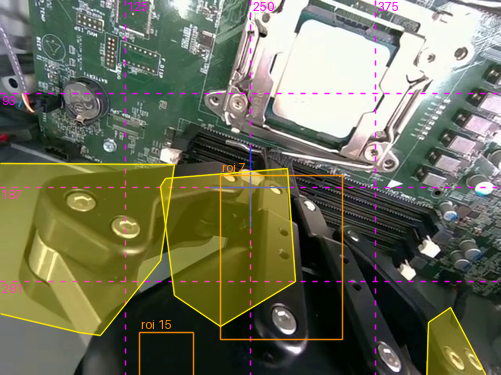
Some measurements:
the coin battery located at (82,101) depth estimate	15.9 cm.
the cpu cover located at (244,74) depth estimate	14.0 cm.
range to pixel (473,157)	14.9 cm.
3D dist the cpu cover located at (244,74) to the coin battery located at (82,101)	8.7 cm.
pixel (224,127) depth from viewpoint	16.0 cm.
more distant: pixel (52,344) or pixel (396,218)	Pixel (396,218).
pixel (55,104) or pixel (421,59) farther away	Pixel (55,104).
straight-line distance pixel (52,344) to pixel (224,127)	11.6 cm.
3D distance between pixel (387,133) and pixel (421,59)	3.4 cm.
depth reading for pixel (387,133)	14.5 cm.
